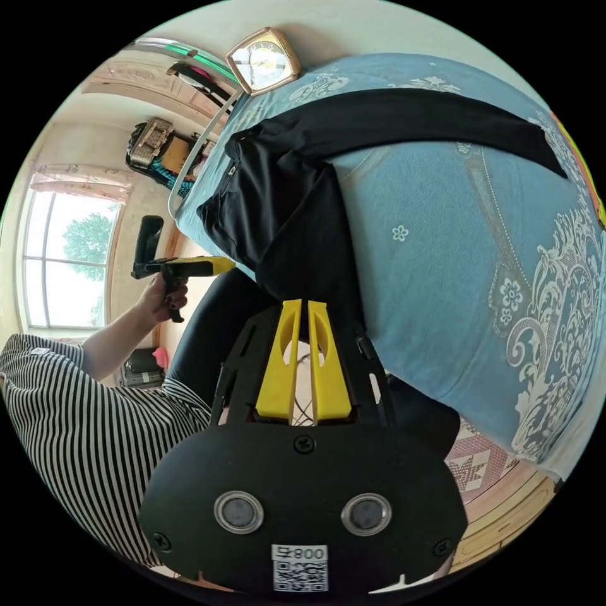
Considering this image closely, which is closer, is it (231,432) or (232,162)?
(231,432)

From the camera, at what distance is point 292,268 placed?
27.2 cm

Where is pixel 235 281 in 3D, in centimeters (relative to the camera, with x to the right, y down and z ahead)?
(-15.9, -5.9, 37.6)

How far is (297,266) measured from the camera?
0.268 metres

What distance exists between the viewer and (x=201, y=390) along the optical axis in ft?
0.924

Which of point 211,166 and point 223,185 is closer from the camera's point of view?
point 223,185

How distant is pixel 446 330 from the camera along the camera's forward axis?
0.536ft

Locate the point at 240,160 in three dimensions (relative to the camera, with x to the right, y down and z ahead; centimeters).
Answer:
(-19.5, -43.5, 39.6)

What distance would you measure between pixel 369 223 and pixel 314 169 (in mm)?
159

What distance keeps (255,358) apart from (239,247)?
1.078 ft

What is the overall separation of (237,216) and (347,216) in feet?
0.875

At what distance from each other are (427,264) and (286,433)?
0.222 meters

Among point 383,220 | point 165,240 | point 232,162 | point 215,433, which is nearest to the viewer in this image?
point 215,433

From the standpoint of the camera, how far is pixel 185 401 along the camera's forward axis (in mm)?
260

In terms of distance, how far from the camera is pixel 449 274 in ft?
0.541

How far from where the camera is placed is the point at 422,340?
178 millimetres

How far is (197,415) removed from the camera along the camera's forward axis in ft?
0.816

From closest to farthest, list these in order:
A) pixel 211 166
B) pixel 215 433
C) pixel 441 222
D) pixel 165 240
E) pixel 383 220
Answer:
pixel 215 433 < pixel 441 222 < pixel 383 220 < pixel 211 166 < pixel 165 240

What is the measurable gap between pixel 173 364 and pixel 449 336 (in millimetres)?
484

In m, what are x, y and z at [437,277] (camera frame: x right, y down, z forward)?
(0.155, -0.035, 0.173)

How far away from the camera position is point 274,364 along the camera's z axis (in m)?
0.075

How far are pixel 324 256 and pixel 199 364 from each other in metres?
0.305

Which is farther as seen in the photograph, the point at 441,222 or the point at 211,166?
the point at 211,166
